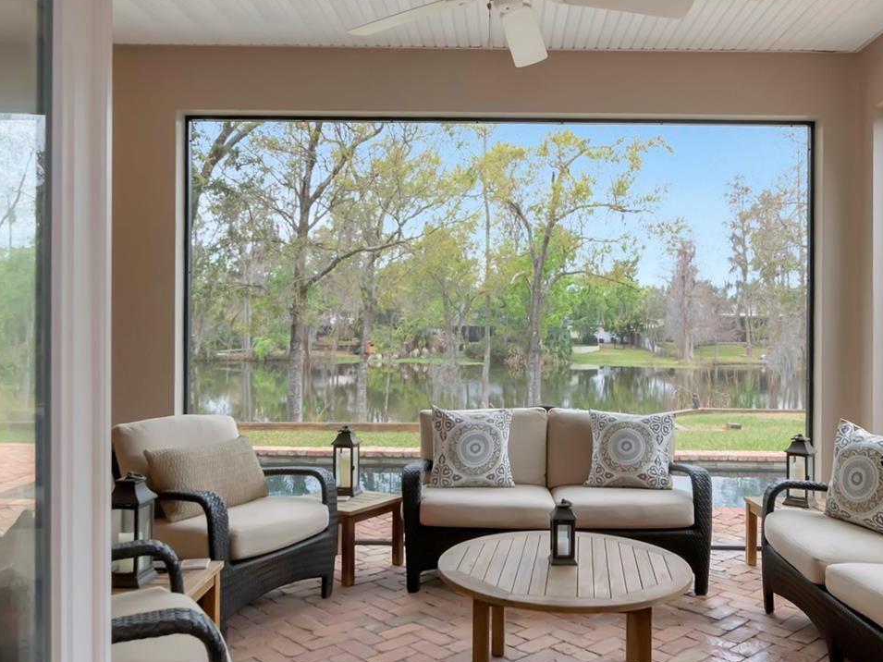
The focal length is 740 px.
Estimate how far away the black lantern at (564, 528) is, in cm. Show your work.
Edge pixels: (562, 499), (562, 565)
Physical size ≈ 24.4 cm
Apparent size = 565 - 499 = 66 px
Distance from the camera = focal length × physical size / apparent size = 740 × 24.4 / 66 = 273.6 cm
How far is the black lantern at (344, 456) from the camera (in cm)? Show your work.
Edge pixels: (346, 425), (344, 496)
Physical size ≈ 40.6 cm
Apparent size = √((346 - 344)² + (496 - 425)²) = 71 px
Distance from the camera = focal length × physical size / apparent size = 740 × 40.6 / 71 = 423.2 cm
